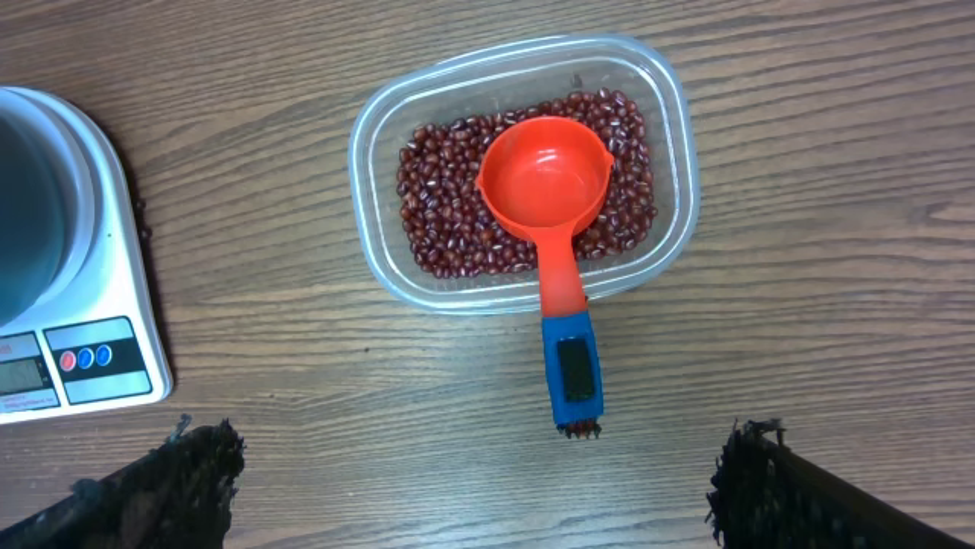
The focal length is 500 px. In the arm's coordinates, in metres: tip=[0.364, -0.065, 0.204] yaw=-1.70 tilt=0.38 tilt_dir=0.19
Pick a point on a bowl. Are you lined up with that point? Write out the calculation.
Bowl: at (506, 77)
Going straight down, the gripper lands at: (527, 304)
Gap right in the picture: about -0.009 m
Gap up in the picture: about 0.116 m
Picture right, in the arm's axes = (cos(yaw), sin(yaw)) = (cos(-1.70), sin(-1.70)) = (-0.129, -0.992)
Picture up, in the arm's axes = (-sin(yaw), cos(yaw)) = (0.992, -0.129)
Move = gap right * picture right + gap up * picture up = -0.009 * (-0.129, -0.992) + 0.116 * (0.992, -0.129) = (0.116, -0.006) m
New position = tip + move = (0.364, -0.065) + (0.116, -0.006) = (0.480, -0.071) m
Distance to move = sqrt(0.116^2 + (-0.006)^2) = 0.116 m
Lined up (within 0.02 m)? 0.116 >= 0.02, so no
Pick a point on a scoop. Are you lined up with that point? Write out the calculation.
Scoop: at (546, 166)
Going straight down, the gripper lands at: (527, 304)
Gap right in the picture: about 0.010 m
Gap up in the picture: about 0.079 m
Picture right, in the arm's axes = (cos(yaw), sin(yaw)) = (cos(-1.70), sin(-1.70)) = (-0.129, -0.992)
Picture up, in the arm's axes = (-sin(yaw), cos(yaw)) = (0.992, -0.129)
Move = gap right * picture right + gap up * picture up = 0.010 * (-0.129, -0.992) + 0.079 * (0.992, -0.129) = (0.077, -0.020) m
New position = tip + move = (0.364, -0.065) + (0.077, -0.020) = (0.441, -0.085) m
Distance to move = sqrt(0.077^2 + (-0.020)^2) = 0.080 m
Lined up (within 0.02 m)? 0.080 >= 0.02, so no
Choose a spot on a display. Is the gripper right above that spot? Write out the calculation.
Display: at (22, 368)
Going straight down, the gripper lands at: (527, 304)
Gap right in the picture: about -0.346 m
Gap up in the picture: about -0.053 m
Picture right, in the arm's axes = (cos(yaw), sin(yaw)) = (cos(-1.70), sin(-1.70)) = (-0.129, -0.992)
Picture up, in the arm's axes = (-sin(yaw), cos(yaw)) = (0.992, -0.129)
Move = gap right * picture right + gap up * picture up = -0.346 * (-0.129, -0.992) + (-0.053) * (0.992, -0.129) = (-0.008, 0.350) m
New position = tip + move = (0.364, -0.065) + (-0.008, 0.350) = (0.356, 0.285) m
Distance to move = sqrt((-0.008)^2 + 0.350^2) = 0.350 m
Lined up (within 0.02 m)? 0.350 >= 0.02, so no
